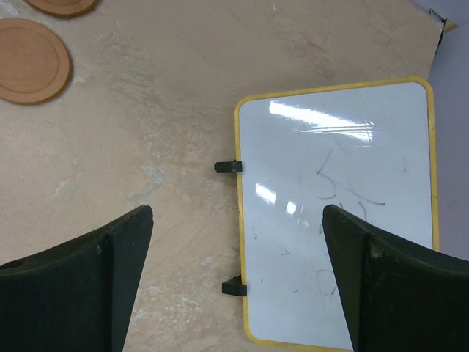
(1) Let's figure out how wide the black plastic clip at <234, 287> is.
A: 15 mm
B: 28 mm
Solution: B
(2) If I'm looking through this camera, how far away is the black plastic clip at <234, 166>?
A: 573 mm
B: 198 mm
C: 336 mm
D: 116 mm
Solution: C
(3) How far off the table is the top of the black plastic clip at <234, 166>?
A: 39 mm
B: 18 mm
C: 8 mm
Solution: A
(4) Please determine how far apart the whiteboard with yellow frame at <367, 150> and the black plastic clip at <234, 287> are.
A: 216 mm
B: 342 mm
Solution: A
